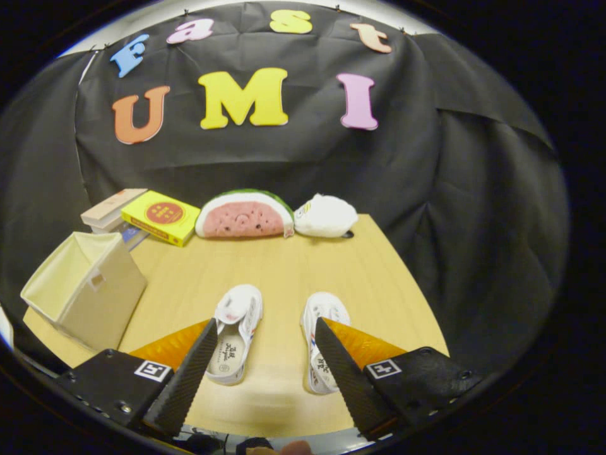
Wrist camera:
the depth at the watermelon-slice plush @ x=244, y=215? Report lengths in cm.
I'd estimate 56 centimetres.

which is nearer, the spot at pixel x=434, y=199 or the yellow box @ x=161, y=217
The yellow box @ x=161, y=217 is the nearer one.

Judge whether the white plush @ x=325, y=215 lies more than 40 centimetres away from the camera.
Yes

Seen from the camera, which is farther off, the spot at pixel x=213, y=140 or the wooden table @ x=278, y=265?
The spot at pixel x=213, y=140 is farther.

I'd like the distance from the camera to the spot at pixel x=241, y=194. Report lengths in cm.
I'd say 56 centimetres.

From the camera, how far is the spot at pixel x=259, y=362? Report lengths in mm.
About 260 millimetres.

